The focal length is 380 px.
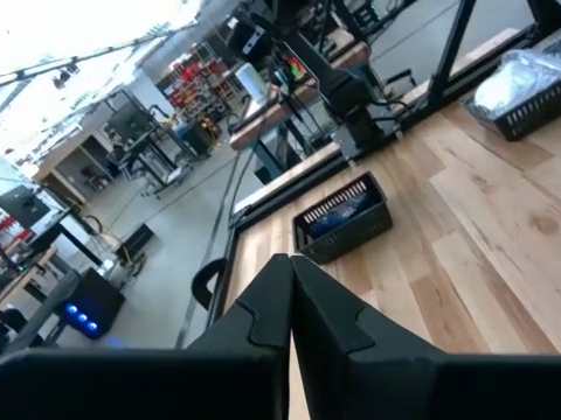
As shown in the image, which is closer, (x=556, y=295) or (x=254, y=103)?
(x=556, y=295)

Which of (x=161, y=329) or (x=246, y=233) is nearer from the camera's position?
(x=246, y=233)

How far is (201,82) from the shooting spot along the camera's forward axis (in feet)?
19.209

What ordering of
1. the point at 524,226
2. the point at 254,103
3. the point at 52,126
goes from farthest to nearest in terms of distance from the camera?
the point at 52,126
the point at 254,103
the point at 524,226

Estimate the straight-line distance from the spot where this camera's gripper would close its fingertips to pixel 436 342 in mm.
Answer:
336

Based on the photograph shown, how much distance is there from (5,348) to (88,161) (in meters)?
3.283

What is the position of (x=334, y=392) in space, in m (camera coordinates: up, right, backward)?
(-0.032, 0.009, -0.066)

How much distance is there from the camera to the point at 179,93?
5.810 metres

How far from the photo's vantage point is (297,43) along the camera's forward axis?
800 mm

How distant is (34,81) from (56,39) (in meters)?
0.660

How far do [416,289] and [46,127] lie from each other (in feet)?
19.696

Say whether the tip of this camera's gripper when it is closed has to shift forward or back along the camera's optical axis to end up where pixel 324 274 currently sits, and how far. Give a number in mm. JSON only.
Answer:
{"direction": "back", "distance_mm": 19}

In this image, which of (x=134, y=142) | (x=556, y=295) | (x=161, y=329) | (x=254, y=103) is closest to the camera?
(x=556, y=295)

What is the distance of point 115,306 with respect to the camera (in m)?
3.693

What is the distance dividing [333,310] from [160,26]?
6.068m

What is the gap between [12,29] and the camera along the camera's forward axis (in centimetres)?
440.9

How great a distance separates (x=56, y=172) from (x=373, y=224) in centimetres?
578.6

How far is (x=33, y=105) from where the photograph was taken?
501.0 centimetres

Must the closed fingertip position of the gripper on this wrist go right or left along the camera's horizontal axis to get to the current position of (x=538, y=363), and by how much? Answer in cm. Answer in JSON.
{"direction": "right", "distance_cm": 2.1}

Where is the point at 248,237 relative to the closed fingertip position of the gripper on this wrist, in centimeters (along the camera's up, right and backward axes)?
(-4.3, -7.9, -76.4)

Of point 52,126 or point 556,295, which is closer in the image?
point 556,295

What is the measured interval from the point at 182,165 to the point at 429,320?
6239 millimetres

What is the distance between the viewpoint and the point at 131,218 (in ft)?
18.403

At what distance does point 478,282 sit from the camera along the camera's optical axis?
0.412 m

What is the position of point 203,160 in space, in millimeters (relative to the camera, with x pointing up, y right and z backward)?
(863, -1341, -6514)

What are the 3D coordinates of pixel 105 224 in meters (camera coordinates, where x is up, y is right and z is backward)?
(-0.213, -2.569, -5.377)

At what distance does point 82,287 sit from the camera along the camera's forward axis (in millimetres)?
3492
